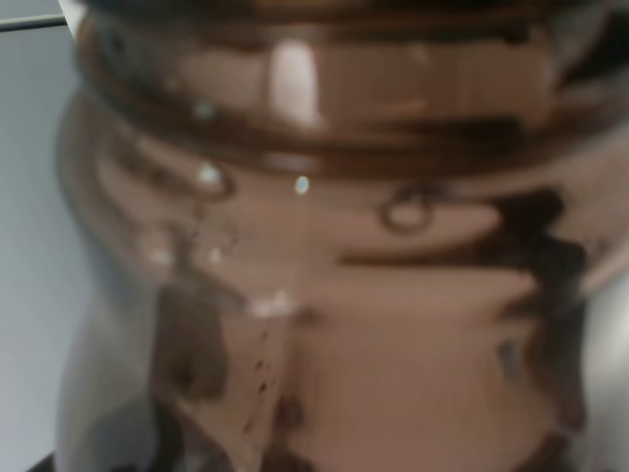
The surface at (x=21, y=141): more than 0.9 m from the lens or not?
Nope.
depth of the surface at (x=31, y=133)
0.461 m.
